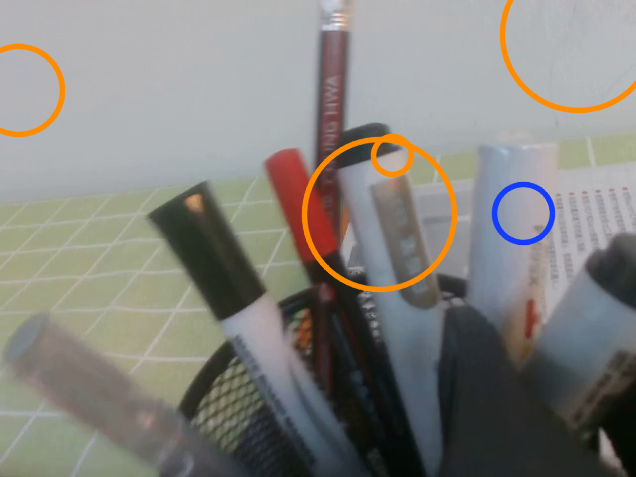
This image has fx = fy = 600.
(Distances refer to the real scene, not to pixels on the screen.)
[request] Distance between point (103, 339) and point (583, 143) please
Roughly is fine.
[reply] roughly 13 inches
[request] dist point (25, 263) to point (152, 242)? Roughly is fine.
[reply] roughly 4 inches
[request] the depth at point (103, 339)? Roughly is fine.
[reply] roughly 14 inches
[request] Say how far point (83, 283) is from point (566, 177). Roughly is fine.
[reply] roughly 13 inches
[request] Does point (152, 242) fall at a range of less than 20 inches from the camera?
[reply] yes
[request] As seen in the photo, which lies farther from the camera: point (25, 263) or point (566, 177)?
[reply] point (25, 263)
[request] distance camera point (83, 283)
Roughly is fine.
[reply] roughly 16 inches
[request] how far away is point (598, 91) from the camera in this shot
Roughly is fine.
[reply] roughly 16 inches
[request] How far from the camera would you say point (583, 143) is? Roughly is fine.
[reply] roughly 16 inches
